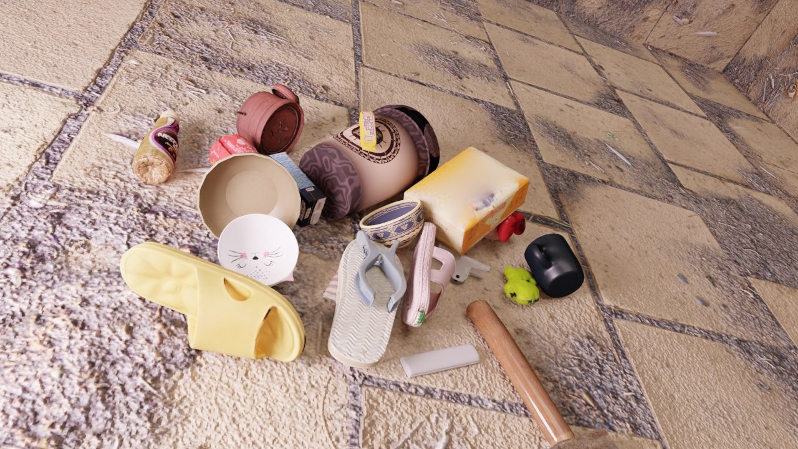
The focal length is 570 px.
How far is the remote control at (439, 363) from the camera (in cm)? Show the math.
Edge pixels: (402, 368), (477, 352)
Actual span across the line of sight: about 11.4 cm
Apparent span = sqrt((477 - 402)^2 + (368 - 352)^2) = 77 px
Depth = focal length * actual span / apparent span = 570 * 11.4 / 77 = 84.4 cm
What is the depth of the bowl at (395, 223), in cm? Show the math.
Edge pixels: (359, 223), (423, 223)
Actual span across the line of sight: about 11.3 cm
Apparent span = 423 - 359 = 64 px
Depth = focal length * actual span / apparent span = 570 * 11.3 / 64 = 100.6 cm
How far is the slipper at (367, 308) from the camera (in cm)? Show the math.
Edge pixels: (397, 241), (355, 367)
Actual span across the line of sight: about 19.9 cm
Apparent span = sqrt((397 - 355)^2 + (367 - 241)^2) = 133 px
Depth = focal length * actual span / apparent span = 570 * 19.9 / 133 = 85.3 cm
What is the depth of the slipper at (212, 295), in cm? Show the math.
Edge pixels: (120, 272), (304, 346)
Actual span across the line of sight: about 25.0 cm
Apparent span = sqrt((304 - 120)^2 + (346 - 272)^2) = 198 px
Depth = focal length * actual span / apparent span = 570 * 25.0 / 198 = 72.0 cm
